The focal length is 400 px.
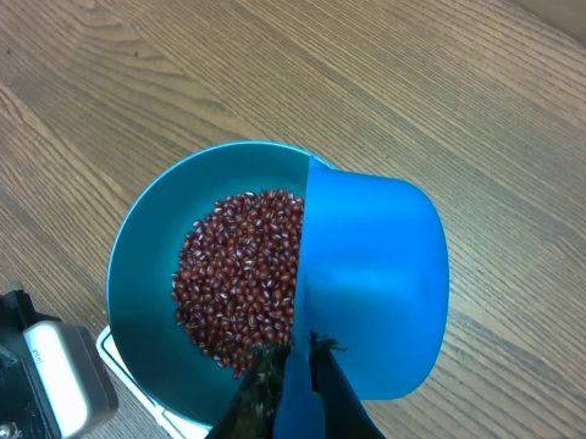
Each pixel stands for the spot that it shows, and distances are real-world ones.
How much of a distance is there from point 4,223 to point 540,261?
0.467m

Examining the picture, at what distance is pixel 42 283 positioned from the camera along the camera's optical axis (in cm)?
35.0

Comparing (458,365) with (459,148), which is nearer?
(458,365)

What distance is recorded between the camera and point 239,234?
287mm

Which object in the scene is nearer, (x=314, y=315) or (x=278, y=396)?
(x=278, y=396)

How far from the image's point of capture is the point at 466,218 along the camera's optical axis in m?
0.326

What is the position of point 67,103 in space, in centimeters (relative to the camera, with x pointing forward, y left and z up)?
(38.7, 21.8, 11.3)

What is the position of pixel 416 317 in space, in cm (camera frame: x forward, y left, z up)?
(11.2, -3.5, -2.8)

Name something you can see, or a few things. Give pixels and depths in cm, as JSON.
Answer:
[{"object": "scoop", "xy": [370, 293], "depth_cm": 11.1}]

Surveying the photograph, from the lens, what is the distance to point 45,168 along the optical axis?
37.4cm

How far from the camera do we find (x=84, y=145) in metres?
0.376

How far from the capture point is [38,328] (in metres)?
0.142

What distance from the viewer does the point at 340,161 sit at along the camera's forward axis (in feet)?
1.140

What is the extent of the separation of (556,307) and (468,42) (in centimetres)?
24.6

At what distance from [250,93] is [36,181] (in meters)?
0.216

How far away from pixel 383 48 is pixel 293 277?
0.237 meters

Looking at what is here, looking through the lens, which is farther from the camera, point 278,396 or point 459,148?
point 459,148

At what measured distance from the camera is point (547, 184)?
325 millimetres
